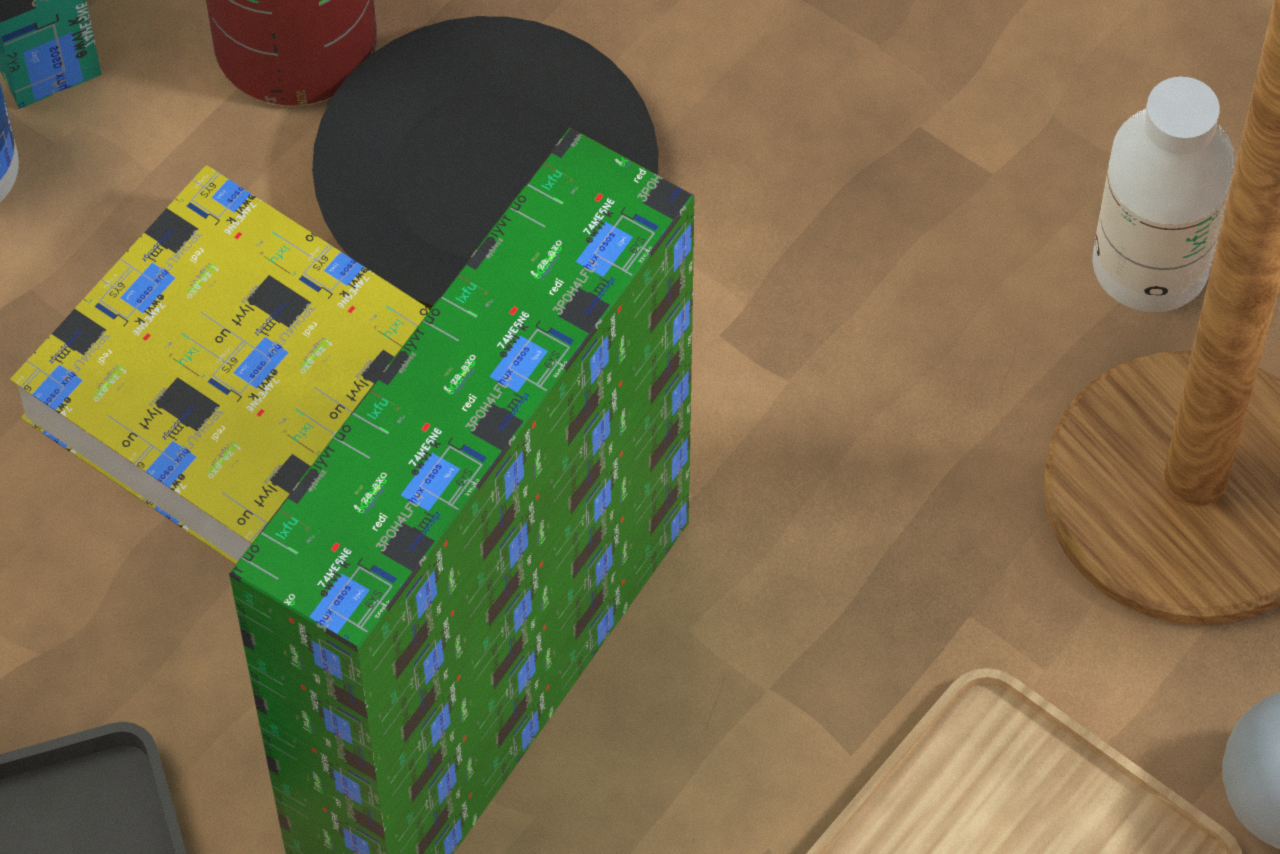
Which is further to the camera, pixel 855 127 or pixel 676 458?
pixel 855 127

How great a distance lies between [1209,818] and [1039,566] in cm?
13.6

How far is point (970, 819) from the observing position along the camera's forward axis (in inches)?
67.93

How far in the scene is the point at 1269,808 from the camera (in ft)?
5.50

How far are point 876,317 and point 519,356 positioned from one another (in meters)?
0.35

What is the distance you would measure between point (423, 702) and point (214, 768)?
196 millimetres

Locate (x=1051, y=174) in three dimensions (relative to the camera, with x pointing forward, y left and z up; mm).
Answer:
(1874, -183, 112)

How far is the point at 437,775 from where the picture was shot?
64.58 inches

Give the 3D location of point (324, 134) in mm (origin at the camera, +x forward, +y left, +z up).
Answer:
(1866, 140, 130)

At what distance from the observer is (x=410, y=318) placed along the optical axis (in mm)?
1800

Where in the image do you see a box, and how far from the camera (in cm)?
(478, 516), 151.6 cm

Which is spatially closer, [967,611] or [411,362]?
[411,362]

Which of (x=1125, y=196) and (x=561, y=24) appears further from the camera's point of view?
(x=561, y=24)

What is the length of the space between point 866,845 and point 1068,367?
243 millimetres

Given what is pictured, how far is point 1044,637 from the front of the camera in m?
1.77

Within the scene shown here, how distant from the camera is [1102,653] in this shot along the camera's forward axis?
1.76 m

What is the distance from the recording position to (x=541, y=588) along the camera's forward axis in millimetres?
1638

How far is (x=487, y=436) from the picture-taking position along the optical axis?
1.51 m
